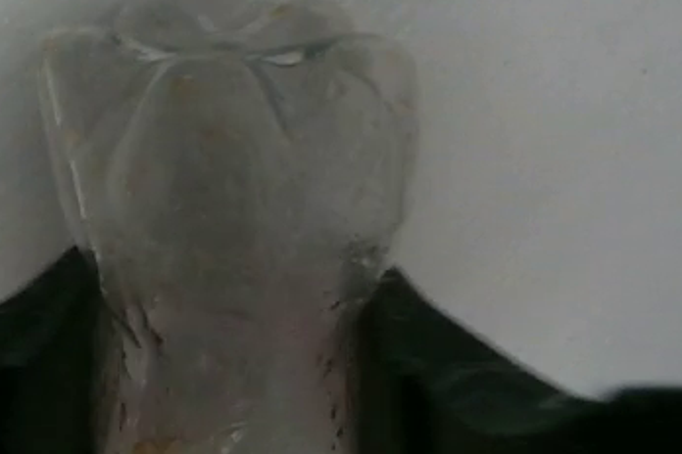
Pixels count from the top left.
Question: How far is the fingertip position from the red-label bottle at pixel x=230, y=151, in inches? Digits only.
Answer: 1.3

